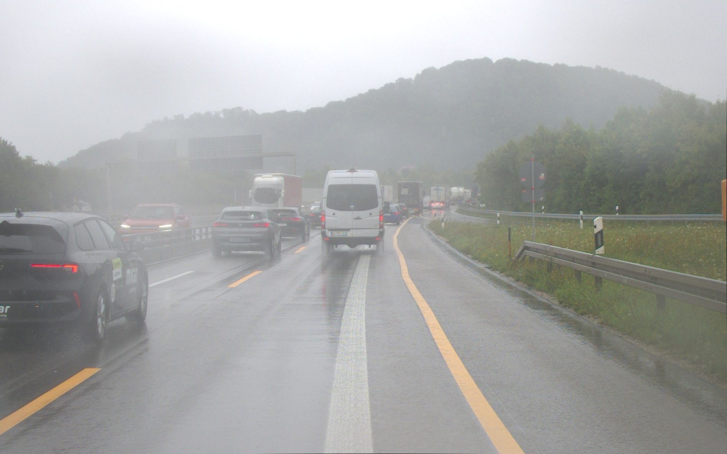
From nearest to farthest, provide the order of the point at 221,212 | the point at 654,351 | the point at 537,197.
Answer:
the point at 654,351
the point at 537,197
the point at 221,212

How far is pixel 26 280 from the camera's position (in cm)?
1279

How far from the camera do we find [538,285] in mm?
24887

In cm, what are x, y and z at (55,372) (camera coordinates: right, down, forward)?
(-297, 145, 1258)

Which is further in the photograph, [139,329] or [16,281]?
[139,329]

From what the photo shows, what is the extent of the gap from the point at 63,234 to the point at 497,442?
6.07 metres

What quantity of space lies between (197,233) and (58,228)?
87.0 feet

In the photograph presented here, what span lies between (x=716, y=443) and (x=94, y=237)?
6.84 meters

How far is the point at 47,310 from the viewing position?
12.8 metres

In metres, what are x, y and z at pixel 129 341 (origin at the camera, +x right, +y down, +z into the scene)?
(-2.31, 1.18, 12.93)

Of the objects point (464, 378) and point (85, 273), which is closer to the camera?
point (464, 378)

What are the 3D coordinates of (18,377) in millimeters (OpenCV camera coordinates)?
(-3373, 1520, 12775)

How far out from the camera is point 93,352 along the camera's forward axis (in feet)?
44.0

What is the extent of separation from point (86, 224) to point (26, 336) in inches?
49.0

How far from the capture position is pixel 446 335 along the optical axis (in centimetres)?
1529

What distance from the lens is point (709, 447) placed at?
8273 millimetres

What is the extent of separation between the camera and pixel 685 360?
13.2 m

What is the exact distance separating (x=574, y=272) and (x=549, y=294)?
57 centimetres

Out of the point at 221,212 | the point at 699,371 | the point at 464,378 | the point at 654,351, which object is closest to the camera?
the point at 464,378

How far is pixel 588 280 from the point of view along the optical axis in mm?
19917

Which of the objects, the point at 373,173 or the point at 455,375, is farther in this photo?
the point at 373,173

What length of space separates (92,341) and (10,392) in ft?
3.05

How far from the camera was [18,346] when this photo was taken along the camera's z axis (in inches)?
503
